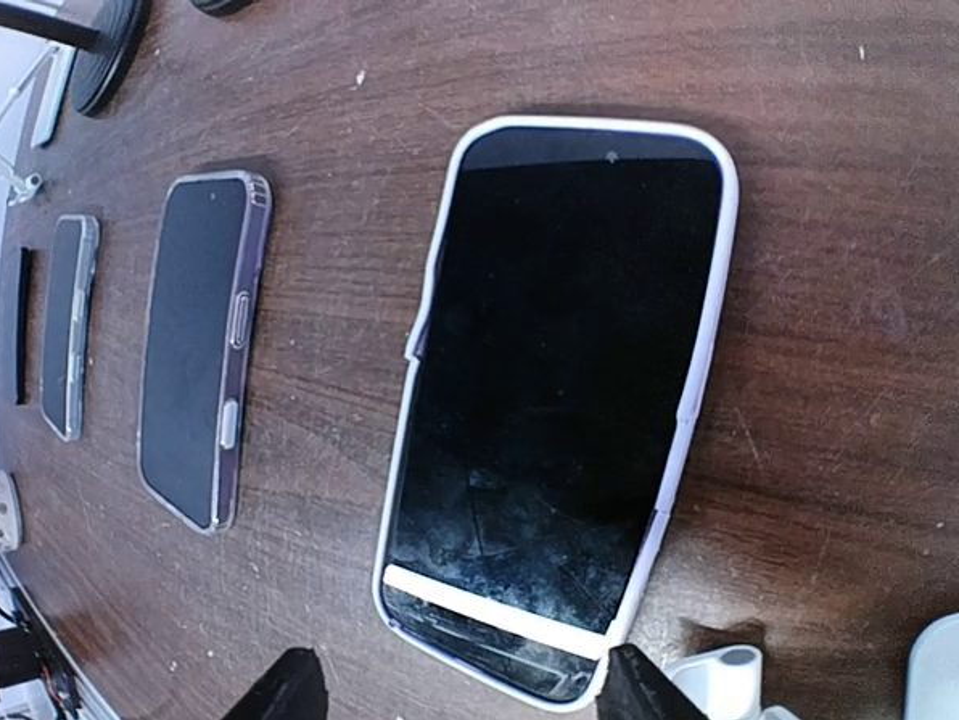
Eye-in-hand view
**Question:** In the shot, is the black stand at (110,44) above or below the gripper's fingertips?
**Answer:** above

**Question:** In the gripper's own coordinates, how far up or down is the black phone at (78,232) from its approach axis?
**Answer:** up: 0.061 m

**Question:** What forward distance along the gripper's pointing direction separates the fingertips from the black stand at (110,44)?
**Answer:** 0.282 m

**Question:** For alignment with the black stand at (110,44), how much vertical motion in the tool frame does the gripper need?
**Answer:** up: 0.191 m

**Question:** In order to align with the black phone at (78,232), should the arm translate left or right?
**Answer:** left

